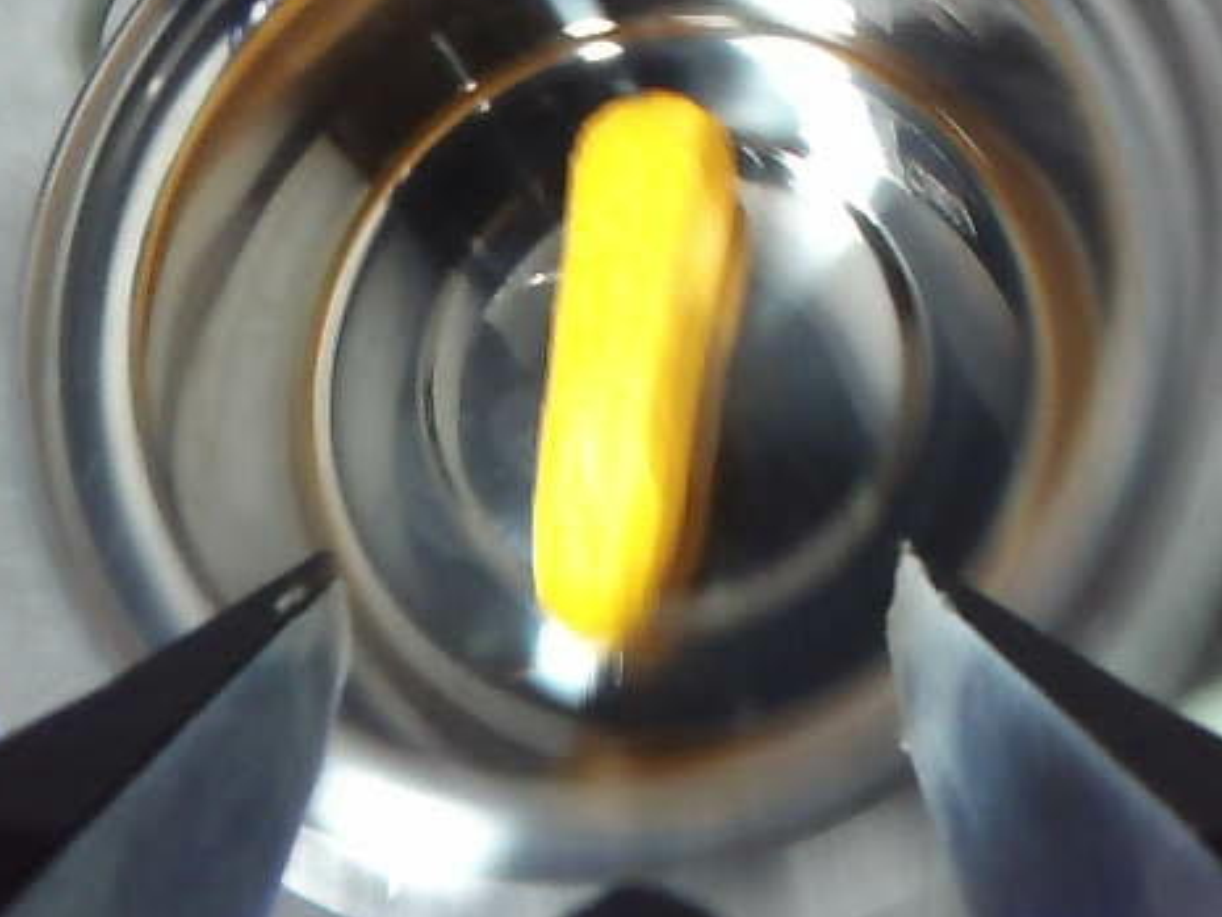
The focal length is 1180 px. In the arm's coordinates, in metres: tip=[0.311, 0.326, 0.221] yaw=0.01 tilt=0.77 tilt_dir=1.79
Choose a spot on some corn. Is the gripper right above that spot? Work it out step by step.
Corn: pixel (639, 371)
Going straight down, the gripper lands at: (757, 725)
Error right in the image ≈ -0.017 m
Error up in the image ≈ 0.069 m
Image right, in the arm's axes = (cos(yaw), sin(yaw)) = (cos(0.01), sin(0.01)) = (1.000, 0.010)
Image up, in the arm's axes = (-sin(yaw), cos(yaw)) = (-0.010, 1.000)
Move = error right × image right + error up × image up = -0.017 × (1.000, 0.010) + 0.069 × (-0.010, 1.000) = (-0.018, 0.069) m
Target = tip + move = (0.311, 0.326) + (-0.018, 0.069) = (0.293, 0.395) m
Length of the move = √((-0.018)² + 0.069²) = 0.071 m
Lined up (within 0.02 m)? 0.071 ≥ 0.02, so no
